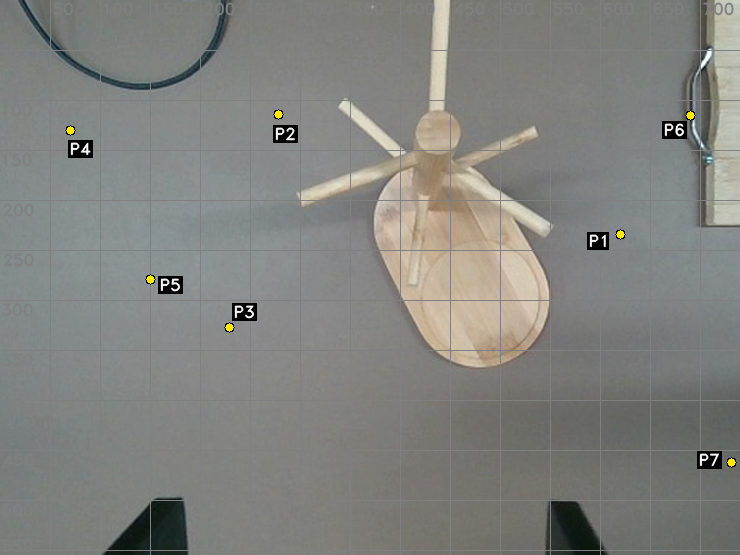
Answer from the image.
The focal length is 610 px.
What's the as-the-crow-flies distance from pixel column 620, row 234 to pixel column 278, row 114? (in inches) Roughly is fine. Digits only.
14
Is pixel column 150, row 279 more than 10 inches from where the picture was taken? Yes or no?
yes
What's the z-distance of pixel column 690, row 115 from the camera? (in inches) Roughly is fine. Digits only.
24
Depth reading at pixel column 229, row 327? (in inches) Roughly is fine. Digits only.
25
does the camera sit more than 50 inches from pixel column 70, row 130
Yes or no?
no
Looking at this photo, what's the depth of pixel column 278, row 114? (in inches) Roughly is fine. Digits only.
25
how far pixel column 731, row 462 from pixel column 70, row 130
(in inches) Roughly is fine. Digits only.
30
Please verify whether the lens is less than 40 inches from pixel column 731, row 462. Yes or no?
yes
